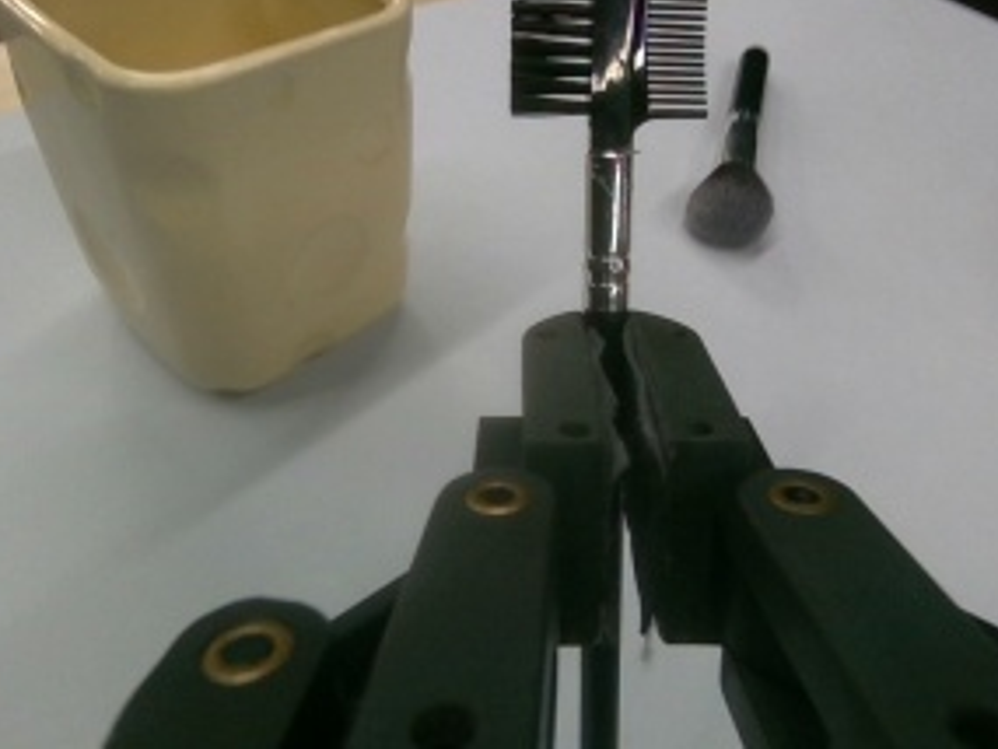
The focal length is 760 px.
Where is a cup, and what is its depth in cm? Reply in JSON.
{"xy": [204, 33], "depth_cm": 22.6}
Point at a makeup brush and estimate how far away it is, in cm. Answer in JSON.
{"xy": [730, 204], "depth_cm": 30.1}
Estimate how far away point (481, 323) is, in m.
0.268
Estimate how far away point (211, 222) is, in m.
0.178
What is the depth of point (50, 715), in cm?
16.9
